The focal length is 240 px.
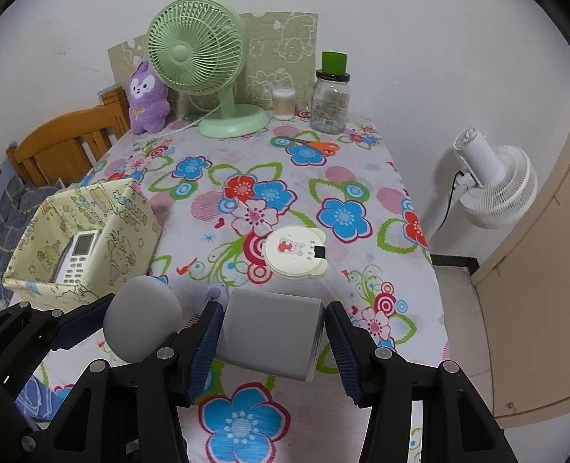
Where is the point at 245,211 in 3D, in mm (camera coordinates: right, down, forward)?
(-56, -29, 334)

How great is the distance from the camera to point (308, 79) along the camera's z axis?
0.52 m

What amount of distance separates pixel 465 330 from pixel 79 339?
4.534 feet

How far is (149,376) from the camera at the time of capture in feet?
0.19

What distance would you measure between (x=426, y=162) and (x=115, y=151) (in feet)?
3.01

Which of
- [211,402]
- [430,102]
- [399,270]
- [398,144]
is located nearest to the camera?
[211,402]

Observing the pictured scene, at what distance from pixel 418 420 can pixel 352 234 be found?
0.25 metres

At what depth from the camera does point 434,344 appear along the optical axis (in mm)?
209

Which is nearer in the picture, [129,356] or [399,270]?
[129,356]

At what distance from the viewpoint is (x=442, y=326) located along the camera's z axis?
0.22 metres

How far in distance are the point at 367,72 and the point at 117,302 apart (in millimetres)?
666

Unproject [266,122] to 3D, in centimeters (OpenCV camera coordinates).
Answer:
(-4.1, -25.7, 51.8)

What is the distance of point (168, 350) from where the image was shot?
0.07m

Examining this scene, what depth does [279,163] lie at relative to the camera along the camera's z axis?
411mm

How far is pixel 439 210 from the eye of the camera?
80.5 centimetres

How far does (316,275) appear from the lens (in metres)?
0.26

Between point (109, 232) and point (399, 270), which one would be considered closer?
point (109, 232)
